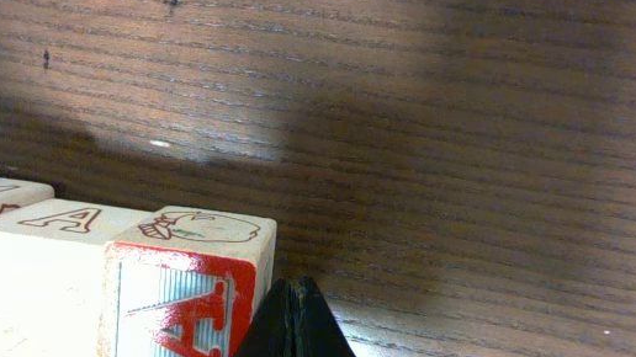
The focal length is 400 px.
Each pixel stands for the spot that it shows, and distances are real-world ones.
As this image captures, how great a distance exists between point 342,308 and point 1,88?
0.354 feet

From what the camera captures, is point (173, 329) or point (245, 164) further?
point (245, 164)

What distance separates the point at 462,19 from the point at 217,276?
0.077 metres

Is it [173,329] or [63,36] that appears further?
[63,36]

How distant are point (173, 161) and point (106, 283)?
1.40 inches

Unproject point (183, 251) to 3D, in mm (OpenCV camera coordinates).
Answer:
(-25, 14, 74)

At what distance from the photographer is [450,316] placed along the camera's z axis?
0.336 feet

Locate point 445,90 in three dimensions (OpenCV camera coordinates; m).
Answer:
(0.029, -0.020, 0.094)

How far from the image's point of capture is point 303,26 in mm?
94

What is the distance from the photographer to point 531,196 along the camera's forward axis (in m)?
0.097

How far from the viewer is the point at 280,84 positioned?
0.096 m

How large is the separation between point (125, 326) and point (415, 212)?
0.068 metres

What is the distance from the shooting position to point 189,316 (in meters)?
0.074

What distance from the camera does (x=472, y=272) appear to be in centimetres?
10.0

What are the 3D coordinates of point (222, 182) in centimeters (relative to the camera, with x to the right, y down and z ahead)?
(-2.4, 0.1, 10.0)

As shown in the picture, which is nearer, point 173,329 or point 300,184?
point 173,329

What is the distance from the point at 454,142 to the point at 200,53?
0.065 meters

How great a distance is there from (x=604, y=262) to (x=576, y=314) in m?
0.014

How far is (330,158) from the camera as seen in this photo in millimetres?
98

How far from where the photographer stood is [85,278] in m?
0.076

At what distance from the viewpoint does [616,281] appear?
0.099 m
